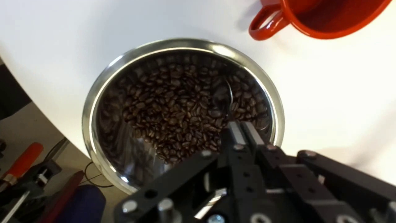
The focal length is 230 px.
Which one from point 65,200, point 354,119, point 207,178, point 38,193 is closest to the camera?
point 207,178

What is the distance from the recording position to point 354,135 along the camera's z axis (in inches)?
13.52

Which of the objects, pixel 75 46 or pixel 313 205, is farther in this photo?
pixel 75 46

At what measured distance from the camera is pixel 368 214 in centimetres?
9.9

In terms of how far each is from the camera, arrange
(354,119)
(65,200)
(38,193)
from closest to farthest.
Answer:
(38,193), (354,119), (65,200)

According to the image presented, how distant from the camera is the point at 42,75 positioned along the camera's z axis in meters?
0.280

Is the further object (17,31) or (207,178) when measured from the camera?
(17,31)

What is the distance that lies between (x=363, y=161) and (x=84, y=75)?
1.431 ft

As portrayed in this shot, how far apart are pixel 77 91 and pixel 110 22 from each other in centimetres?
10.0

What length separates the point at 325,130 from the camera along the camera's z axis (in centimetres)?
33.7

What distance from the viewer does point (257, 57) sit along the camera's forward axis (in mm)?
281

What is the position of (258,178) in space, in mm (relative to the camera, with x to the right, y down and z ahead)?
(25, 28, 95)

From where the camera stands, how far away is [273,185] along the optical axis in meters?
0.110

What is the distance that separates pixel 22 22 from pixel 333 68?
37.2 cm

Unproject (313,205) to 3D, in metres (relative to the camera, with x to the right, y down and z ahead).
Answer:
(0.041, 0.033, 0.080)

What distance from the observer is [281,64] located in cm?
28.6

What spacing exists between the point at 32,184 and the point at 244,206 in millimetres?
305

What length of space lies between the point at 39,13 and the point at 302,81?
32.1 centimetres

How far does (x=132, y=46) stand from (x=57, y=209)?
1284mm

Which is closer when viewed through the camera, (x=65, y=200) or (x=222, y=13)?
(x=222, y=13)

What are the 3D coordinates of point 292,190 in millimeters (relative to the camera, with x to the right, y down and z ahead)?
(39, 32, 93)

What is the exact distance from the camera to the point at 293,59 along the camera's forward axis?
284mm

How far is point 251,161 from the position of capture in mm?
115
